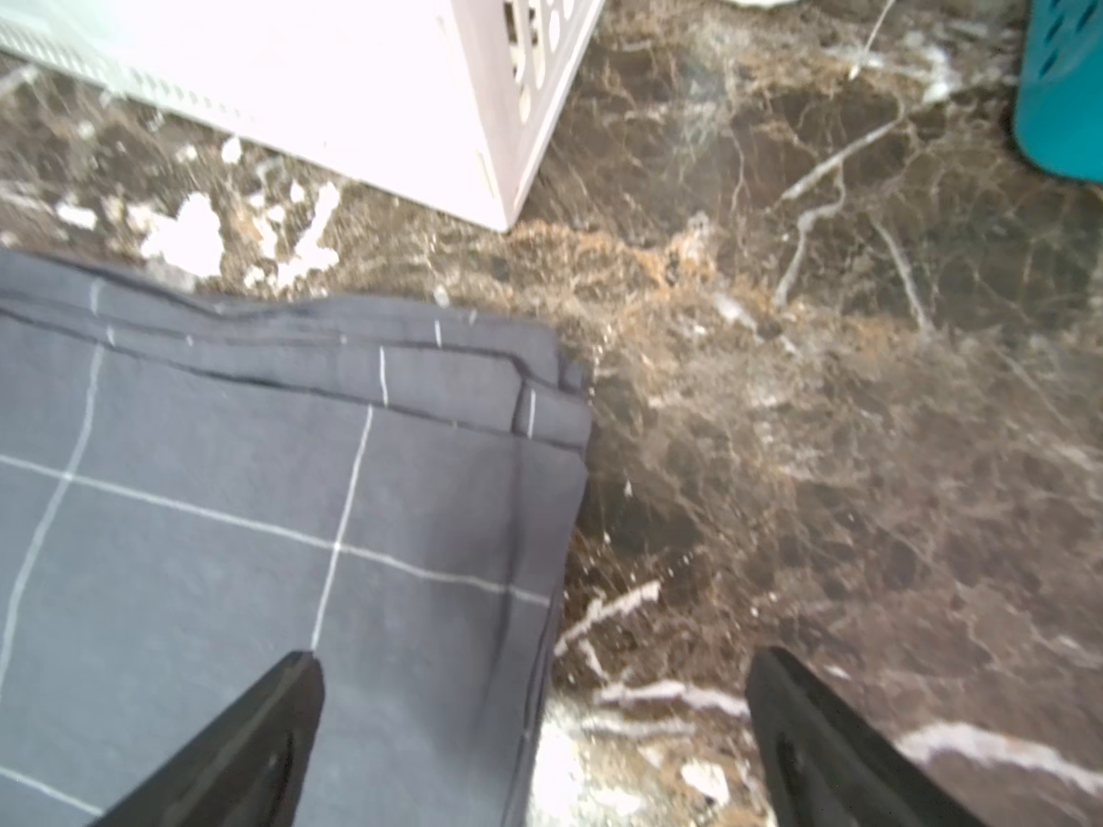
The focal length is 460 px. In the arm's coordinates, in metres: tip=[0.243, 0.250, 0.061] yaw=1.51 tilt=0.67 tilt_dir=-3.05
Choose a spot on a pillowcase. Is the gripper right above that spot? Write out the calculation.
Pillowcase: pixel (194, 500)
Going straight down, the gripper lands at: (550, 622)
Error right in the image ≈ -0.122 m
Error up in the image ≈ 0.035 m
Image right, in the arm's axes = (cos(yaw), sin(yaw)) = (cos(1.51), sin(1.51)) = (0.061, 0.998)
Image up, in the arm's axes = (-sin(yaw), cos(yaw)) = (-0.998, 0.061)
Move = error right * image right + error up * image up = -0.122 * (0.061, 0.998) + 0.035 * (-0.998, 0.061) = (-0.042, -0.120) m
Goal = tip + move = (0.243, 0.250) + (-0.042, -0.120) = (0.201, 0.130) m
Distance to move = sqrt((-0.042)^2 + (-0.120)^2) = 0.127 m
Lined up (within 0.02 m)? 0.127 >= 0.02, so no
